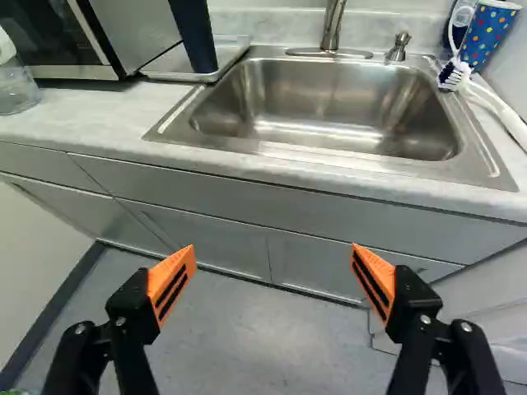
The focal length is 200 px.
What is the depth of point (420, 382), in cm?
7.8
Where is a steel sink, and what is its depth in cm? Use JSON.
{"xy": [329, 107], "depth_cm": 66.5}
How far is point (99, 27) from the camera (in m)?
0.405
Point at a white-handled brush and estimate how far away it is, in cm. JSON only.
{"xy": [454, 76], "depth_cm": 40.8}
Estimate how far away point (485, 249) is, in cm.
35.6
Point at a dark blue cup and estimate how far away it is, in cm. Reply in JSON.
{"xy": [194, 34], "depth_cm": 46.5}
